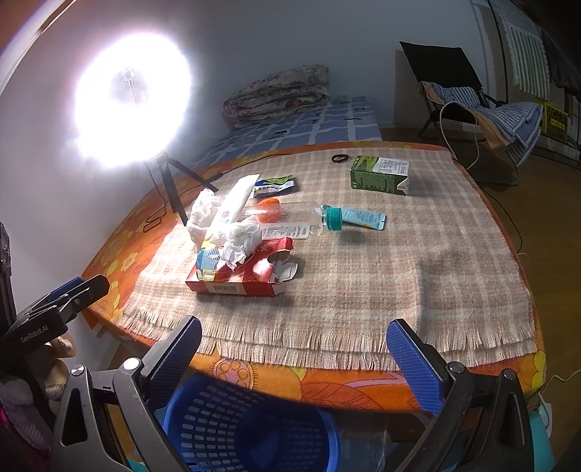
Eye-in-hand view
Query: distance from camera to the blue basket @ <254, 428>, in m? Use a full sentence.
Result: Looking through the camera, the blue basket @ <254, 428> is about 0.383 m away.
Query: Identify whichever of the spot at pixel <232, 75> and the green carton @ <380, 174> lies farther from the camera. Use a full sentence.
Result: For the spot at pixel <232, 75> versus the green carton @ <380, 174>, the deeper object is the spot at pixel <232, 75>.
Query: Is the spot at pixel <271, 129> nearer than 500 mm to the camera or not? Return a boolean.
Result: false
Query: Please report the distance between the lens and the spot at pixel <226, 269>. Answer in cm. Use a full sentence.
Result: In this image, the depth of the spot at pixel <226, 269> is roughly 27.8 cm.
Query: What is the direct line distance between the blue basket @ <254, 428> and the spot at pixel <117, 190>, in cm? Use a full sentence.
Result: The actual distance between the blue basket @ <254, 428> and the spot at pixel <117, 190> is close to 101.0 cm.
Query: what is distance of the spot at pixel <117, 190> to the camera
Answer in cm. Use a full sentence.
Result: The spot at pixel <117, 190> lies at roughly 72.1 cm from the camera.
